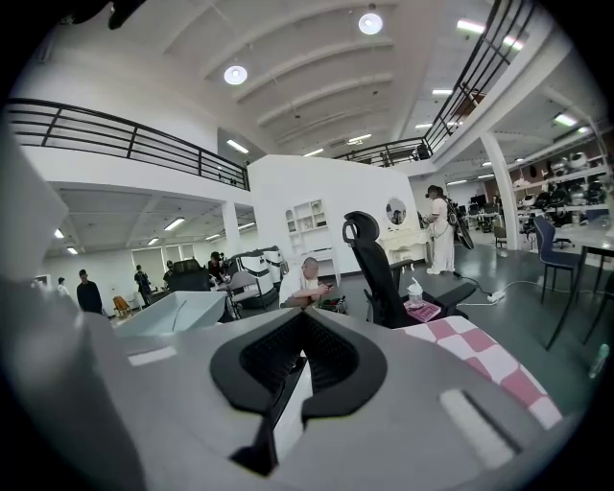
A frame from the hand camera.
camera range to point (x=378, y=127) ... 596 cm
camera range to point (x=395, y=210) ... 293 cm
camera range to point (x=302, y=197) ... 348 cm
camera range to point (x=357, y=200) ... 312 cm
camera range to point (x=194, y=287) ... 149 cm
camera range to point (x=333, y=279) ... 334 cm
